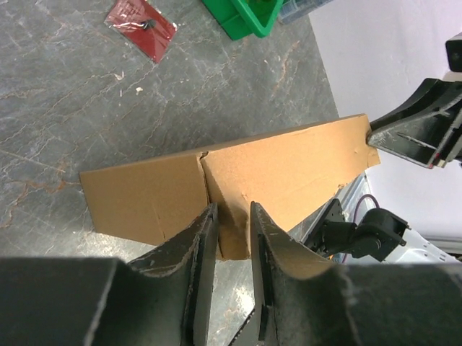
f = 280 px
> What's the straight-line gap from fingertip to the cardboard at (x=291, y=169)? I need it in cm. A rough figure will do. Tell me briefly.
About 8 cm from the cardboard.
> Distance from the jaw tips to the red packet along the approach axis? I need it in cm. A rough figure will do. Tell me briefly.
Around 26 cm forward.
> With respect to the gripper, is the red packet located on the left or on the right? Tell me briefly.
The red packet? left.
